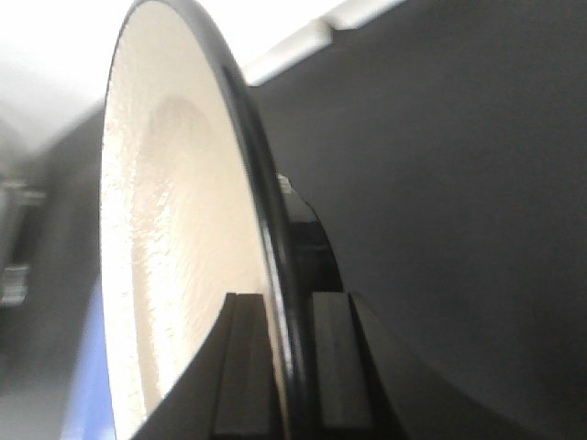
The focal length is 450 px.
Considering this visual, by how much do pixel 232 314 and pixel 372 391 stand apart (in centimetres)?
3.4

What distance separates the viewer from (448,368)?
0.975ft

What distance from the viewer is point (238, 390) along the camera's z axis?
7.6 cm

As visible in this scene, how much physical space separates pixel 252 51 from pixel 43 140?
75.5 cm

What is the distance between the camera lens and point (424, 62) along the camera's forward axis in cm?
41.8

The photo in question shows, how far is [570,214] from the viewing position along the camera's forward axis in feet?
0.935

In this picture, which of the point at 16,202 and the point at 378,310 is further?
the point at 16,202

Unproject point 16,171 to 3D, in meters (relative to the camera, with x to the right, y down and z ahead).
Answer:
(-0.623, -0.076, 1.025)

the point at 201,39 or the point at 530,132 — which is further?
the point at 530,132

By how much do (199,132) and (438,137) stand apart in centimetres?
26.2

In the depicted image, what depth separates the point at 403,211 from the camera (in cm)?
36.7

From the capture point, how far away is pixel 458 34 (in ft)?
1.328

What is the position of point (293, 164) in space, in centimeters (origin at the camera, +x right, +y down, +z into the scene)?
(0.0, -4.4, 48.5)

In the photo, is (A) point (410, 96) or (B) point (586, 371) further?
(A) point (410, 96)

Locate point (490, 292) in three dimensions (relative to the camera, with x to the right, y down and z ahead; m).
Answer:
(0.128, 0.057, 0.299)

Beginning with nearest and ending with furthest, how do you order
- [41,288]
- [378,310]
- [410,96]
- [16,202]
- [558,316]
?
[558,316]
[378,310]
[410,96]
[41,288]
[16,202]

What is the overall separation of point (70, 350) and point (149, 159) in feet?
1.792

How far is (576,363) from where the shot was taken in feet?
0.831

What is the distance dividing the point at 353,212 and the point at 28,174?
3.025ft

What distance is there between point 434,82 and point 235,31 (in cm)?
26.7

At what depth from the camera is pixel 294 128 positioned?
20.10 inches

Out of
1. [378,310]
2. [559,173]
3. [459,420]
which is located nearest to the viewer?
[459,420]

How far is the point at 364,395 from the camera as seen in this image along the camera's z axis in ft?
0.254
